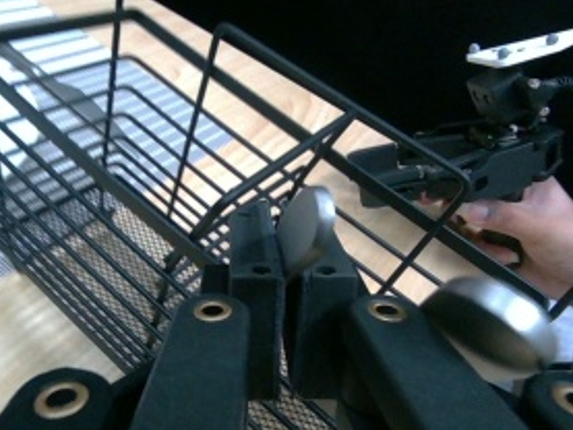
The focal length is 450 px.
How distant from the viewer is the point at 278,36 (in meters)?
1.266

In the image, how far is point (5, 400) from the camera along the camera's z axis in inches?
7.22

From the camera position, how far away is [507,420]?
5.4 centimetres

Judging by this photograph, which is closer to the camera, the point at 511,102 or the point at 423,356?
the point at 423,356

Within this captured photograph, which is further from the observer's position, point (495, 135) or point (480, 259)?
point (495, 135)

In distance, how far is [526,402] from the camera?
0.061m

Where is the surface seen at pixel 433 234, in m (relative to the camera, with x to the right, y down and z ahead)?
(0.052, 0.007, 0.169)

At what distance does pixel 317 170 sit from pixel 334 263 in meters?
0.325

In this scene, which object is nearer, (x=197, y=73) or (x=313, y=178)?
(x=313, y=178)

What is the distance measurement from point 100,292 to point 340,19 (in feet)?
3.613

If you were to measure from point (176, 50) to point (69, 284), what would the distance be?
12.5 cm

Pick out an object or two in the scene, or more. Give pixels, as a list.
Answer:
- basket (104, 133)
- metal utensil (307, 226)

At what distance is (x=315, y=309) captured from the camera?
81 millimetres

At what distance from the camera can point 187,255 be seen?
110mm

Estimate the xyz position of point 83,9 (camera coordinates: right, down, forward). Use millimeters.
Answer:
(-219, -222, 464)

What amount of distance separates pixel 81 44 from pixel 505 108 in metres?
0.365

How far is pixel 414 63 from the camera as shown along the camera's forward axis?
114.0cm

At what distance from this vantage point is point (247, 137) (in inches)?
15.78
